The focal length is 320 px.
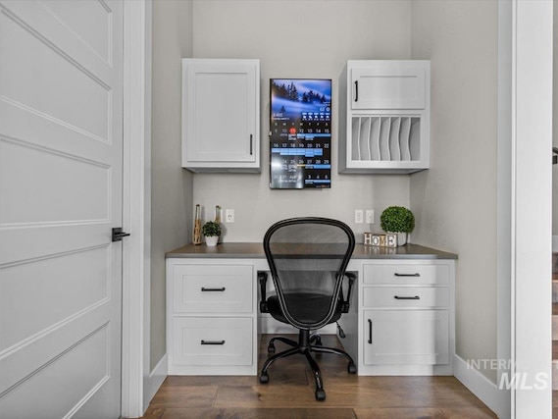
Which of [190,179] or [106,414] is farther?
[190,179]

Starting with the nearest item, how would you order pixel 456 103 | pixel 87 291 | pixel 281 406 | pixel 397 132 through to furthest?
pixel 87 291 < pixel 281 406 < pixel 456 103 < pixel 397 132

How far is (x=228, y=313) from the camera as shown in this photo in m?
2.03

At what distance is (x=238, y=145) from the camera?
2360 mm

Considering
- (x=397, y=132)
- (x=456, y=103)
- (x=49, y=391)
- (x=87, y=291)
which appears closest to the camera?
(x=49, y=391)

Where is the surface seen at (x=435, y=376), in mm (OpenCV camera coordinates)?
(1001, 1065, 2073)

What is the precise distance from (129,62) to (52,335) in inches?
50.8

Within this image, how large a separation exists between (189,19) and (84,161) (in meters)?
1.90

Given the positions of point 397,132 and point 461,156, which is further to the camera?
point 397,132

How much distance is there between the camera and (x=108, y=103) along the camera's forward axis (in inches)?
58.2

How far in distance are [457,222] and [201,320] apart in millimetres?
1739

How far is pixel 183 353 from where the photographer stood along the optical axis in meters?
2.02

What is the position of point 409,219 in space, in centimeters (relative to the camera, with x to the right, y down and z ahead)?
(102, 8, 255)

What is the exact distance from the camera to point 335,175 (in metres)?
2.76

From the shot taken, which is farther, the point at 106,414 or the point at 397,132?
the point at 397,132

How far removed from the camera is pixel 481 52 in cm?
183

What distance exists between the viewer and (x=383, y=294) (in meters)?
2.07

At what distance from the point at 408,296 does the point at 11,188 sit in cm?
206

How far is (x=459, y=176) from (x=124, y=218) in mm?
1987

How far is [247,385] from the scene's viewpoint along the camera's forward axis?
1932mm

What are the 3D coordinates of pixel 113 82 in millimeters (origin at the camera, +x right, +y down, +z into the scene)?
(-784, -598, 1507)

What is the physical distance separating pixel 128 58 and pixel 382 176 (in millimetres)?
2085

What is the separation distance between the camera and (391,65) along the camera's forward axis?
7.72 ft
